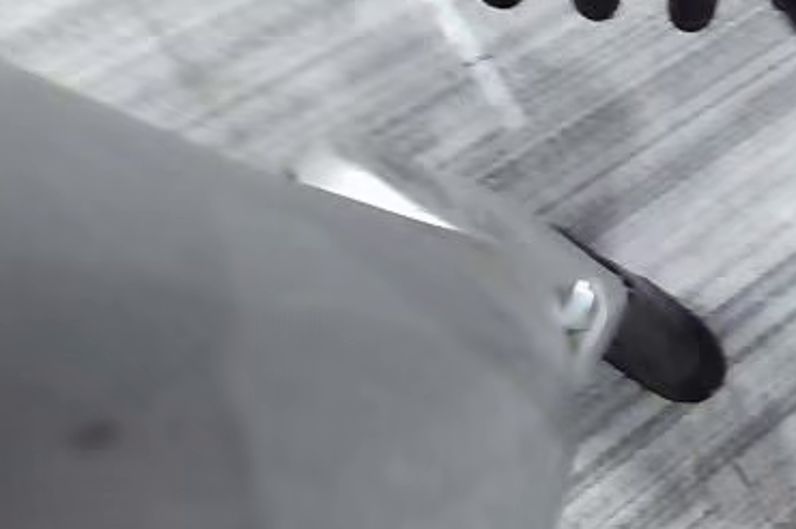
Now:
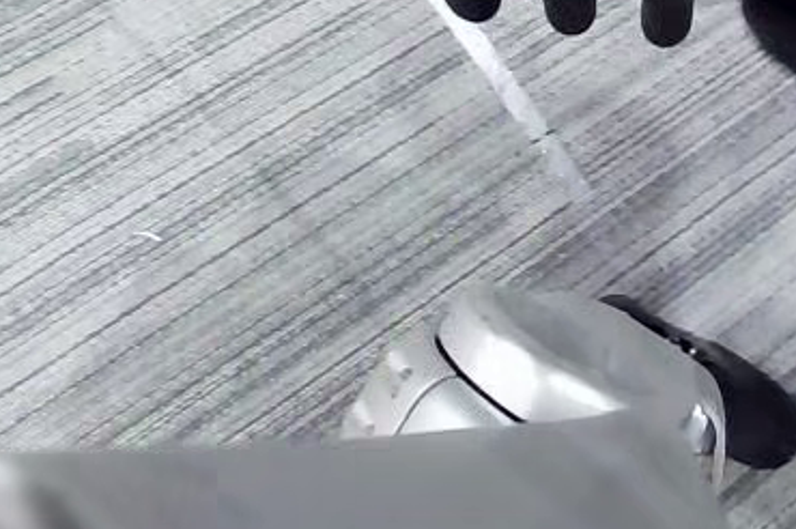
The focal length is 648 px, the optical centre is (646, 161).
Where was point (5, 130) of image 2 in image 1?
out of view
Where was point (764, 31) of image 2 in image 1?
on the gripper
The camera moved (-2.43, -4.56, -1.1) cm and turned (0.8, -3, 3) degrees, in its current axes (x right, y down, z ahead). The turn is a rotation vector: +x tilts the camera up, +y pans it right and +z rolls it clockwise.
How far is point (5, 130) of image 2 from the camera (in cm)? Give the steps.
In image 1: out of view, so can't triangulate
Depth by eye ≈ 48.8 cm
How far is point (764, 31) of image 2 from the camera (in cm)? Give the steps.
In image 1: it moves with the camera, so can't triangulate
Depth by eye ≈ 6.1 cm
